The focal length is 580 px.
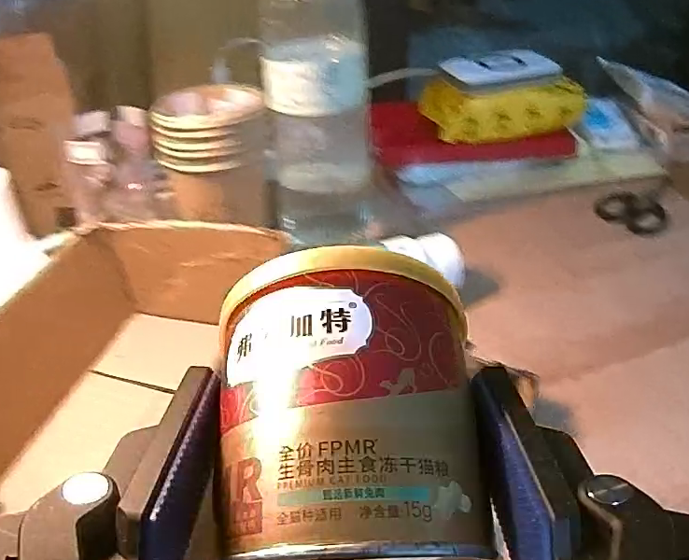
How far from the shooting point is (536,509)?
0.078 metres

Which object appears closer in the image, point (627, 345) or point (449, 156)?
point (627, 345)

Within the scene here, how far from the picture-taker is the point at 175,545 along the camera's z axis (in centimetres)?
8.3

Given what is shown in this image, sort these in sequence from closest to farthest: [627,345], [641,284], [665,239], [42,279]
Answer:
1. [42,279]
2. [627,345]
3. [641,284]
4. [665,239]

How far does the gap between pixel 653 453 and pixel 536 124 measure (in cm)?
30.2

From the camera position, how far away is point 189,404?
0.103m

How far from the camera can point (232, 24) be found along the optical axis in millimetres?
458

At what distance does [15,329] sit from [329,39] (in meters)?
0.231

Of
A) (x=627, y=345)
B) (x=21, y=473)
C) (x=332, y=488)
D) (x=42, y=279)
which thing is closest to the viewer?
(x=332, y=488)

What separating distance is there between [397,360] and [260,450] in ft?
0.093

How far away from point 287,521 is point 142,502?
0.022m

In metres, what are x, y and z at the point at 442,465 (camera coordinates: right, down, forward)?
(0.016, 0.031, 0.092)

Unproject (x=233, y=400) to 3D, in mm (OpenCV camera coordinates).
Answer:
(-20, 23, 104)

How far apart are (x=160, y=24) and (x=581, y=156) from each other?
0.396 m

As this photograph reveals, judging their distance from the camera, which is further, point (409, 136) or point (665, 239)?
point (409, 136)

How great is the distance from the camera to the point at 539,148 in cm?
46.6

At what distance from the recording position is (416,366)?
101 mm

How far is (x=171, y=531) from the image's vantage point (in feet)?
0.268

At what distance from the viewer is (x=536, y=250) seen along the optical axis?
0.388 meters

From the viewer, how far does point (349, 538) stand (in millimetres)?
81

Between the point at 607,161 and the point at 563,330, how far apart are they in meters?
0.238

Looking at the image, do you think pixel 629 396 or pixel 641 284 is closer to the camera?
pixel 629 396

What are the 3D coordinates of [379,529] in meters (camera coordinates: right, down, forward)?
(0.005, 0.038, 0.082)
